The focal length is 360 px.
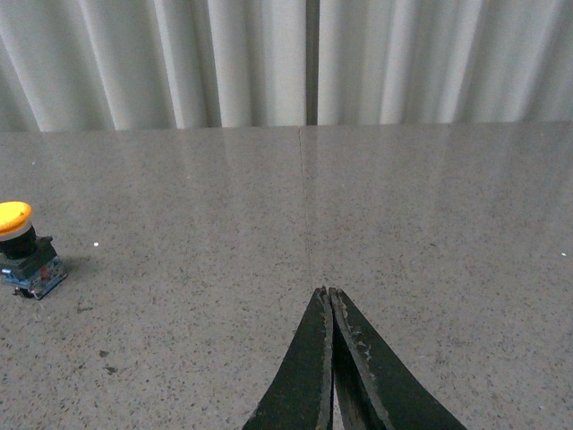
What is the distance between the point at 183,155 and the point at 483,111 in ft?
1.829

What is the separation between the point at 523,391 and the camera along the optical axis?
0.741ft

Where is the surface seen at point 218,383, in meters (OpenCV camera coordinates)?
(-0.045, 0.108, 0.233)

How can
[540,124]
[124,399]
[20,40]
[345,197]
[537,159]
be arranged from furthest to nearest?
[540,124]
[20,40]
[537,159]
[345,197]
[124,399]

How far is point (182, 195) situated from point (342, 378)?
395 mm

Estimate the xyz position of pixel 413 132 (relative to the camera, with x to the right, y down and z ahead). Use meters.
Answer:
(0.217, -0.150, 0.610)

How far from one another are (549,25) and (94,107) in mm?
804

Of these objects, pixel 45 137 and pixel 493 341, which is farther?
pixel 45 137

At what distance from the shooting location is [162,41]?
58.1 cm

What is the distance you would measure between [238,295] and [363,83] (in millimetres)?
494

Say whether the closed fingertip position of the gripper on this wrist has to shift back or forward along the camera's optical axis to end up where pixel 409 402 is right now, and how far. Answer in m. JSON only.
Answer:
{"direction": "back", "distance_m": 0.041}

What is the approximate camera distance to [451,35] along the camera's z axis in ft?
1.951

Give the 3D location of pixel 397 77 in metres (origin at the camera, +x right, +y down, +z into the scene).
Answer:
(0.193, -0.247, 0.616)

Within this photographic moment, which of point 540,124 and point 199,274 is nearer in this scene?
point 199,274

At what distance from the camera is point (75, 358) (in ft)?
0.819

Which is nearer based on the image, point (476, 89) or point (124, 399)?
point (124, 399)

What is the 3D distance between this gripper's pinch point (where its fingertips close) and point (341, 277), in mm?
220

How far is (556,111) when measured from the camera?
66.2 centimetres

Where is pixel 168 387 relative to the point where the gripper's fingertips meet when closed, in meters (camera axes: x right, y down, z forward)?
(-0.085, 0.087, 0.131)

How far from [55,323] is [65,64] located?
0.533 m

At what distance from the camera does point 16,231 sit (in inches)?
10.20

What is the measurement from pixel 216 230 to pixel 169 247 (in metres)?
0.051

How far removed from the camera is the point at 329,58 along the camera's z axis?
59.6 cm

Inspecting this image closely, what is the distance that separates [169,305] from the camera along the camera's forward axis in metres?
0.290

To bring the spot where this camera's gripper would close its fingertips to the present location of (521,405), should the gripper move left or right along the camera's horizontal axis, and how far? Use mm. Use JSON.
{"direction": "right", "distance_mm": 138}

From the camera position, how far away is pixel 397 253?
13.45 inches

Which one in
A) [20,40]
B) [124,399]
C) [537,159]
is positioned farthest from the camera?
[20,40]
